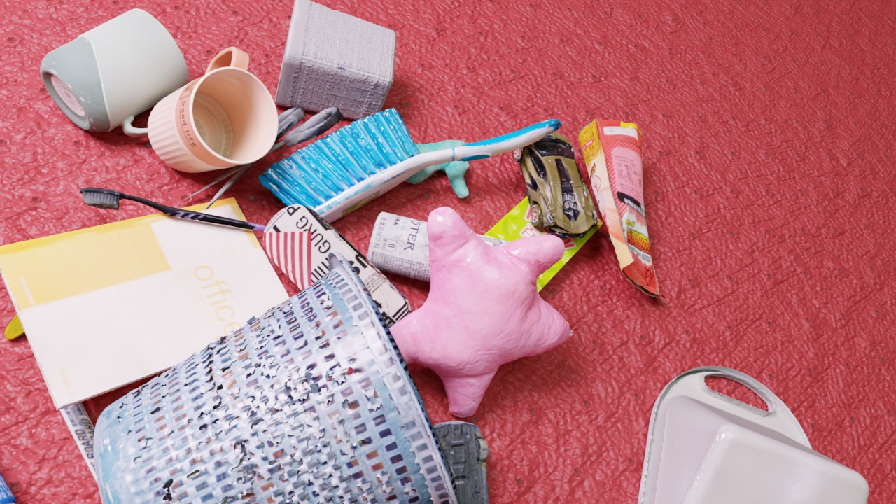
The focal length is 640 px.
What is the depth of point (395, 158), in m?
0.643
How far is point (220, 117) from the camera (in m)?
0.557
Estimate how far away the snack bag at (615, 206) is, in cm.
73.8
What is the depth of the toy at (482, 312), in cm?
58.1
